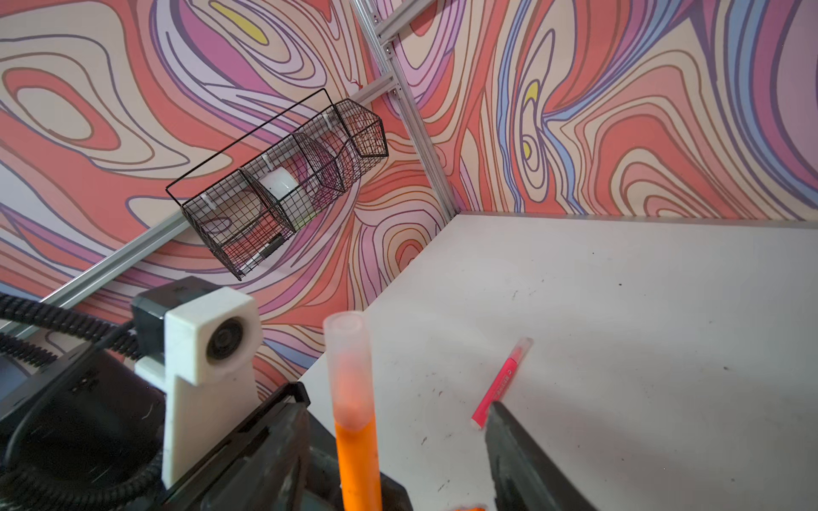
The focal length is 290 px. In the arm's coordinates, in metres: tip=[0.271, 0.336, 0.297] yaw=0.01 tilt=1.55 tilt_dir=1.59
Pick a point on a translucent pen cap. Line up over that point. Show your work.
Translucent pen cap: at (353, 407)
Spot straight below the gripper: below the image
Gap right in the image ≈ -0.017 m
Gap up in the image ≈ 0.008 m
Image right, in the arm's axes = (cos(yaw), sin(yaw)) = (cos(0.01), sin(0.01)) = (1.000, 0.010)
Image up, in the arm's axes = (-sin(yaw), cos(yaw)) = (-0.010, 1.000)
Move = gap right × image right + gap up × image up = -0.017 × (1.000, 0.010) + 0.008 × (-0.010, 1.000) = (-0.017, 0.008) m
New position = tip + move = (0.271, 0.336) + (-0.017, 0.008) = (0.254, 0.344) m
Length of the move = √((-0.017)² + 0.008²) = 0.019 m
Lined up before moving (within 0.02 m)? 0.019 < 0.02, so yes
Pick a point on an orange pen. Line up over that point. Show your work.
Orange pen: at (362, 481)
Spot straight below the gripper: below the image
Gap right in the image ≈ -0.020 m
Gap up in the image ≈ -0.007 m, ignoring height (the point only appears above the landing spot because of the viewpoint)
Image right, in the arm's axes = (cos(yaw), sin(yaw)) = (cos(0.01), sin(0.01)) = (1.000, 0.010)
Image up, in the arm's axes = (-sin(yaw), cos(yaw)) = (-0.010, 1.000)
Move = gap right × image right + gap up × image up = -0.020 × (1.000, 0.010) + (-0.007) × (-0.010, 1.000) = (-0.020, -0.007) m
New position = tip + move = (0.271, 0.336) + (-0.020, -0.007) = (0.251, 0.329) m
Length of the move = √((-0.020)² + (-0.007)²) = 0.021 m
Lined up before moving (within 0.02 m)? 0.021 ≥ 0.02, so no
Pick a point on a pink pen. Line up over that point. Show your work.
Pink pen: at (498, 387)
Spot straight below the gripper: below the image
Gap right in the image ≈ 0.018 m
Gap up in the image ≈ 0.204 m
Image right, in the arm's axes = (cos(yaw), sin(yaw)) = (cos(0.01), sin(0.01)) = (1.000, 0.010)
Image up, in the arm's axes = (-sin(yaw), cos(yaw)) = (-0.010, 1.000)
Move = gap right × image right + gap up × image up = 0.018 × (1.000, 0.010) + 0.204 × (-0.010, 1.000) = (0.016, 0.204) m
New position = tip + move = (0.271, 0.336) + (0.016, 0.204) = (0.287, 0.540) m
Length of the move = √(0.016² + 0.204²) = 0.205 m
Lined up before moving (within 0.02 m)? 0.205 ≥ 0.02, so no
